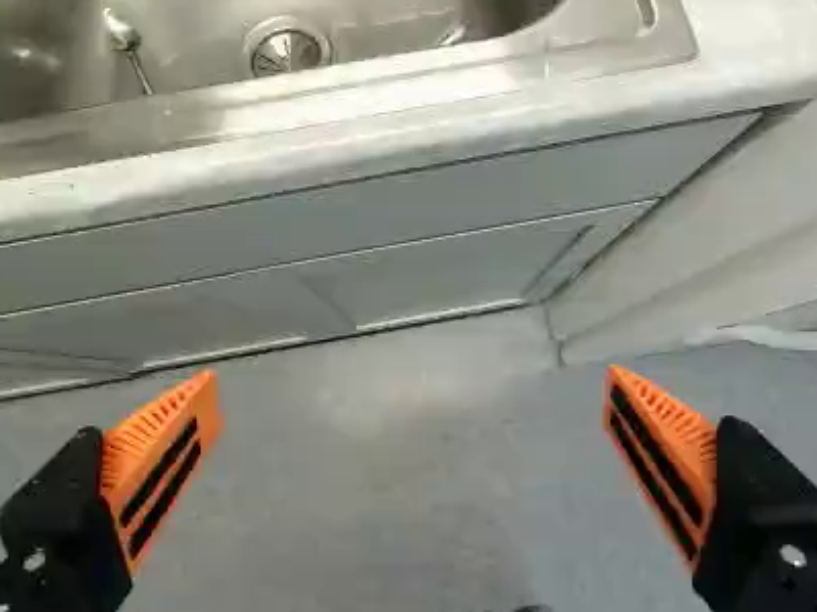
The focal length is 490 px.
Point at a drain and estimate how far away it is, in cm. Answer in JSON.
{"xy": [291, 50], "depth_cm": 56.3}
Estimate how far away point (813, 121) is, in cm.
33.7
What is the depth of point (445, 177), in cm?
35.7
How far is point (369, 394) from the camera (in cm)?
112.1
